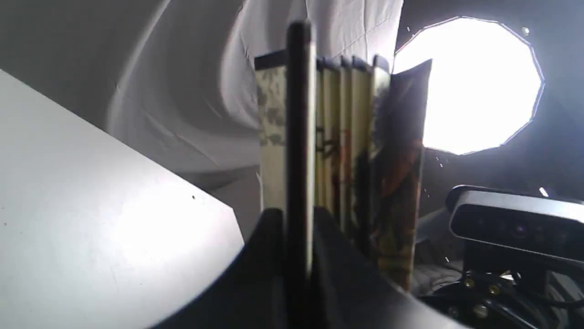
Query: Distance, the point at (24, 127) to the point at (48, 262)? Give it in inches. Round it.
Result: 4
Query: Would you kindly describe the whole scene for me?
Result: A dark, blurry vertical shape, probably a gripper finger, stands in front of an upright item with cream and black panels. A pale flat surface fills the left side, with grey draped fabric behind it. On the right there are a glaring light and some dark equipment.
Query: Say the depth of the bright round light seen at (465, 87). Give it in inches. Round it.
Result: 93
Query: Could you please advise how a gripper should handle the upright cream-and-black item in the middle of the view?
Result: Please approach it slowly and close gently on its sides, since its thin, panel-like parts may bend or shift.
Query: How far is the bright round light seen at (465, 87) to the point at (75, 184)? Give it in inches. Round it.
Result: 94
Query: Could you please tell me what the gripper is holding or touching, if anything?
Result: A dark finger-like part overlaps the upright panelled item, but it isn't clear from this view whether it is holding or touching it.
